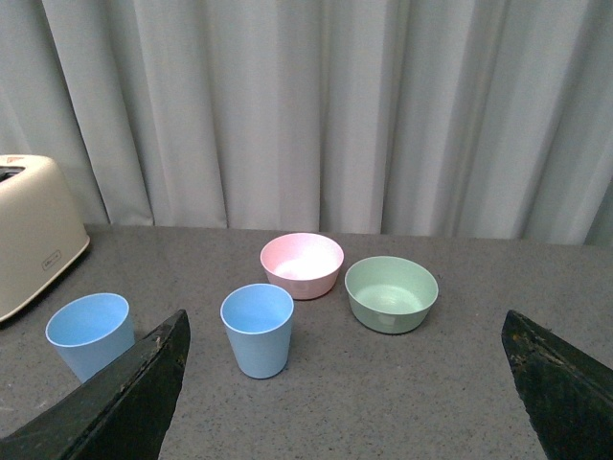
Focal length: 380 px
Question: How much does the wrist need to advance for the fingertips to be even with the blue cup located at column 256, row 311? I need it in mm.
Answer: That'd be 263 millimeters.

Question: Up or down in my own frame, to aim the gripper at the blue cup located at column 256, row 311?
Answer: The gripper should go down.

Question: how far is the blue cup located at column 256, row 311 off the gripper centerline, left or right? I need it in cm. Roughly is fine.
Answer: 7 centimeters to the left, approximately.

